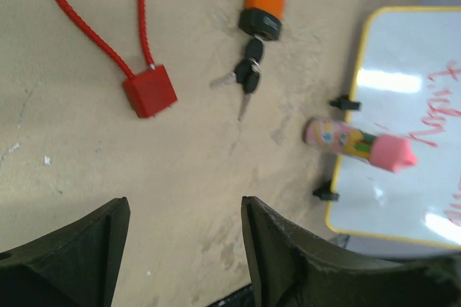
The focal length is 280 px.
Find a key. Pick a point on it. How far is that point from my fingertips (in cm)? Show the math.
Where the fingertips would meet: pixel (186, 202), depth: about 14.8 cm
Key: pixel (237, 76), depth: about 27.4 cm
Forward = object depth - fingertip depth = 27.4 - 14.8 = 12.6 cm
Right of the fingertips: about 4.4 cm
Down from the fingertips: about -10.5 cm
Total distance = sqrt(forward^2 + right^2 + down^2) = sqrt(12.6^2 + 4.4^2 + (-10.5)^2) = 17.0 cm
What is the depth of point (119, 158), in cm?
22.6
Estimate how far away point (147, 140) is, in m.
0.237
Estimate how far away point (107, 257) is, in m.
0.111
